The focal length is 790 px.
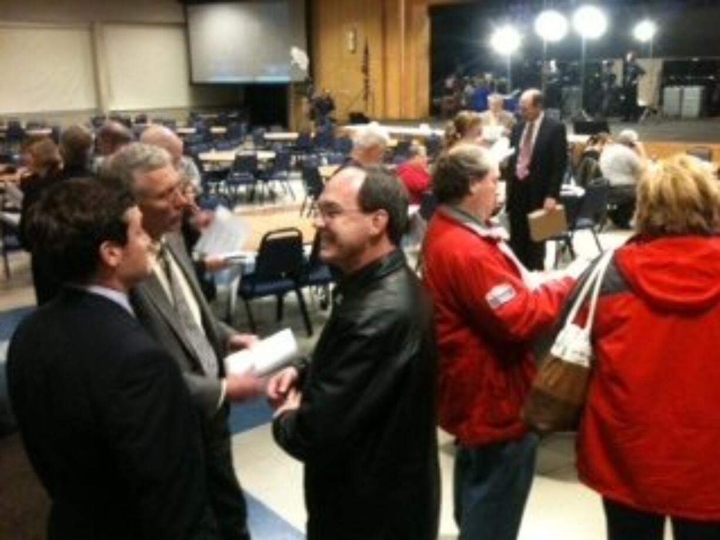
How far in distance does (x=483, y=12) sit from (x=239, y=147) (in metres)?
7.45

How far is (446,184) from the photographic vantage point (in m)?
2.42

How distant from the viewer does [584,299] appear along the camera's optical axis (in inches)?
76.2

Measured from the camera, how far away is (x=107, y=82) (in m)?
19.7

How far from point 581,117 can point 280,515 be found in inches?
565

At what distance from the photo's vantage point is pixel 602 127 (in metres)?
12.7

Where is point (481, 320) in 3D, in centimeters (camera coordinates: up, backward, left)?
(-14, -225, -34)

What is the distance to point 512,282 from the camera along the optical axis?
88.9 inches

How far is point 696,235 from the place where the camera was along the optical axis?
186 cm

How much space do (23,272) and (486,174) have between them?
6.78 metres

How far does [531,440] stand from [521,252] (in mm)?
4143

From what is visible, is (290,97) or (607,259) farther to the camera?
(290,97)

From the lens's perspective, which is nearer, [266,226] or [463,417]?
[463,417]

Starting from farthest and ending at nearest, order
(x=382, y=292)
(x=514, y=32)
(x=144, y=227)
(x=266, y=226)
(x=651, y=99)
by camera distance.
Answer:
1. (x=651, y=99)
2. (x=514, y=32)
3. (x=266, y=226)
4. (x=144, y=227)
5. (x=382, y=292)

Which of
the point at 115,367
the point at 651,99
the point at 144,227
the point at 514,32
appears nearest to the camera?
the point at 115,367

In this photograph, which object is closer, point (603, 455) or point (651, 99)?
point (603, 455)

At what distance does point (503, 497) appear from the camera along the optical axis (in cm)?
250

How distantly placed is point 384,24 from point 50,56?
26.2 feet

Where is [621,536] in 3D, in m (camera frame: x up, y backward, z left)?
(-0.67, -2.00, -0.66)

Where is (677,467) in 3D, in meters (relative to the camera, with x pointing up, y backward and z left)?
(-0.46, -1.86, -0.75)

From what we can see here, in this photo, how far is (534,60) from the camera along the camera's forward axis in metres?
19.4

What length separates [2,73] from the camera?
18.2 meters

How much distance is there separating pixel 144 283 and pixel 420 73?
56.6 feet
